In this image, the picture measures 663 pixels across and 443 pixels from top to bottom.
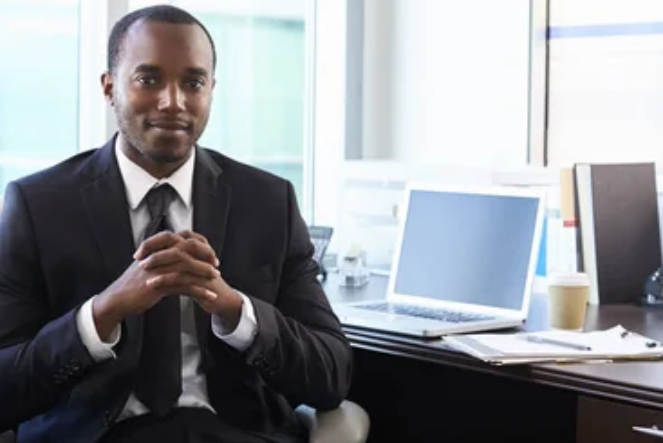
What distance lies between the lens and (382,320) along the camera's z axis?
2.69 metres

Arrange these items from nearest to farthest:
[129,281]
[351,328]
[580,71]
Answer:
[129,281] < [351,328] < [580,71]

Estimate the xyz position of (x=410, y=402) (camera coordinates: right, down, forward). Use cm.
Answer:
(17, 38, 299)

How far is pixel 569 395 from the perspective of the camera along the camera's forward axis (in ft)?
8.89

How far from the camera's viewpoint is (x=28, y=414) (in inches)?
87.0

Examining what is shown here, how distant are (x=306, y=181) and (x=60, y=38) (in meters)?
0.96

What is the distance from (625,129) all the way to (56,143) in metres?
1.36

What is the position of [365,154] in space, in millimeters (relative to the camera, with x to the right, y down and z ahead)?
(100, -195, 4093)

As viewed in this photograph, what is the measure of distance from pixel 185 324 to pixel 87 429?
25 centimetres

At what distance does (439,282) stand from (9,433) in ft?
3.19

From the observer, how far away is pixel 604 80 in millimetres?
3390

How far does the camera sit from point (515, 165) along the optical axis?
359 cm

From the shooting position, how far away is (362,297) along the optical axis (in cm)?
311

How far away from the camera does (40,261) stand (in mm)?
2309

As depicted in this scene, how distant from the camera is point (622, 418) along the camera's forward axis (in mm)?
2168

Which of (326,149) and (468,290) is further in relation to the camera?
(326,149)

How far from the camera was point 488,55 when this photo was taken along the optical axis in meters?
3.70

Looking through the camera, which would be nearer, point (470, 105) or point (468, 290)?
point (468, 290)

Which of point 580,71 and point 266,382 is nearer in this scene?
point 266,382

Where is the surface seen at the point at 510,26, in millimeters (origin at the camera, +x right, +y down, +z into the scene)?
(461, -503, 3628)

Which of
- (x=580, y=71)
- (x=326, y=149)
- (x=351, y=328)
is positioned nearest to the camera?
(x=351, y=328)

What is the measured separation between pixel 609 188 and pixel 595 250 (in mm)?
140

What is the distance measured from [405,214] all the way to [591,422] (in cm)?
88
